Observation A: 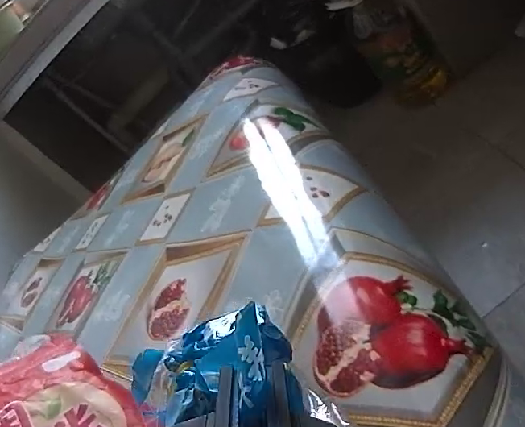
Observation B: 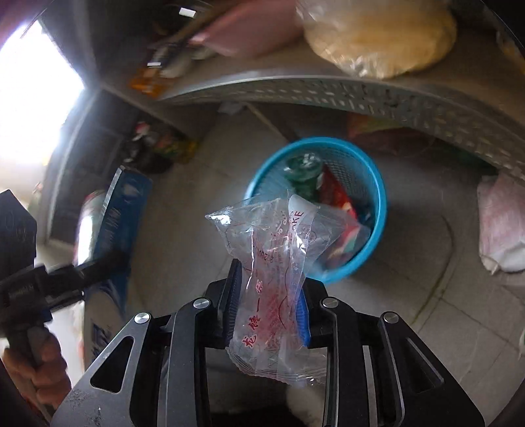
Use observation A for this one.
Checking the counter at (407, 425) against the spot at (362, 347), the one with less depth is the counter at (407, 425).
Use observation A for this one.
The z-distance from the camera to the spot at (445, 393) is 191 mm.
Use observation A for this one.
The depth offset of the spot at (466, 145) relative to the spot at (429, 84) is -147 mm.
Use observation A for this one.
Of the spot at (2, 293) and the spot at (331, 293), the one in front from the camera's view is the spot at (331, 293).
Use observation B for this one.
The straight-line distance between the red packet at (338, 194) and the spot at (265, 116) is 246 mm.
